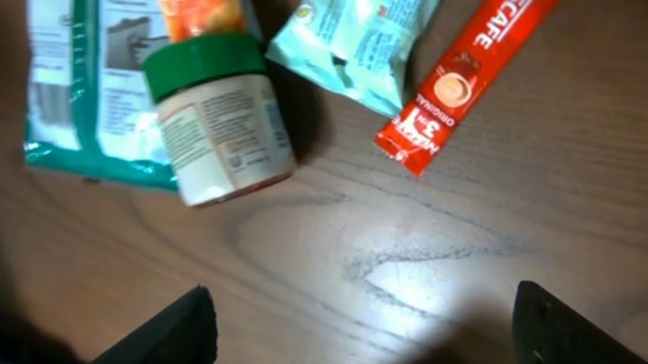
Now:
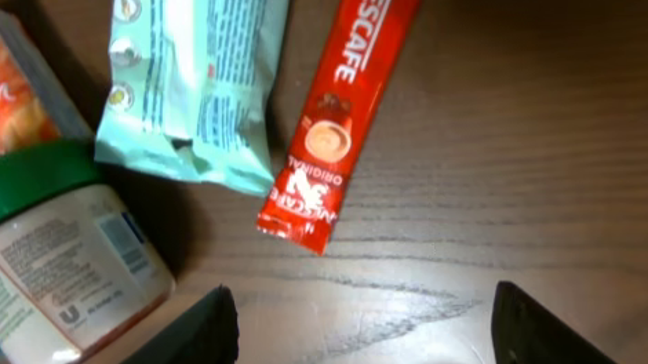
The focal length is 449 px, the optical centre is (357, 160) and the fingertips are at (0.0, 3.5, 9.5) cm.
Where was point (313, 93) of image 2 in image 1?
[453, 49]
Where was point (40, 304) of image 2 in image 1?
[218, 147]
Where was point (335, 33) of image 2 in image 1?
[485, 7]
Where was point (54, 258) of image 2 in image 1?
[234, 118]
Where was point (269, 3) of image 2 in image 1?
out of view
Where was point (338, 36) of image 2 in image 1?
[487, 10]
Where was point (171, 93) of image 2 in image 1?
[345, 20]
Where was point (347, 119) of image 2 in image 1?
[474, 77]
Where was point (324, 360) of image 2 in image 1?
[389, 262]
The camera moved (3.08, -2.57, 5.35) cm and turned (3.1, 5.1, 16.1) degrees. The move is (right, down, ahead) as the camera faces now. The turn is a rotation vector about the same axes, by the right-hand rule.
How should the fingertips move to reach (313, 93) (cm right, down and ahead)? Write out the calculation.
Match in image 1: (453, 49)
Lens distortion: small
Corrected for the turn = (453, 49) rotated by (-3.1, -5.1, -16.1) degrees = (381, 59)
Disparity in x = 381 - 313 = 68 px
Pixels from centre = 381 - 357 = 24 px
Depth = (focal length * move right - pixels from centre * move ahead) / disparity = (449 * 3.08 - 24 * 5.35) / 68 = (1382.92 - 128.4) / 68 = 1254.52 / 68 = 18.4 cm
Right of the camera = (x - centre x) * depth / focal length = (313 - 357) * 18.4 / 449 = -1.8 cm
Down from the camera = (y - centre y) * depth / focal length = (93 - 160) * 18.4 / 449 = -2.7 cm
From the fingertips = (right, down, depth) - fingertips = (-1.8, -2.7, 18.4) - (0.0, 3.5, 9.5) = (-1.8, -6.2, 8.9) cm
Between the fingers? no
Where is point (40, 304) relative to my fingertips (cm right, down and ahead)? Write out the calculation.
Match in image 1: (218, 147)
Lens distortion: small
Corrected for the turn = (218, 147) rotated by (-3.1, -5.1, -16.1) degrees = (178, 217)
Disparity in x = 178 - 40 = 138 px
Pixels from centre = 178 - 357 = -179 px
Depth = (focal length * move right - pixels from centre * move ahead) / disparity = (449 * 3.08 - (-179) * 5.35) / 138 = (1382.92 - (-957.65)) / 138 = 2340.57 / 138 = 17.0 cm
Right of the camera = (x - centre x) * depth / focal length = (40 - 357) * 17.0 / 449 = -12.0 cm
Down from the camera = (y - centre y) * depth / focal length = (304 - 160) * 17.0 / 449 = 5.5 cm
From the fingertips = (right, down, depth) - fingertips = (-12.0, 5.5, 17.0) - (0.0, 3.5, 9.5) = (-12.0, 2.0, 7.5) cm
Between the fingers? no
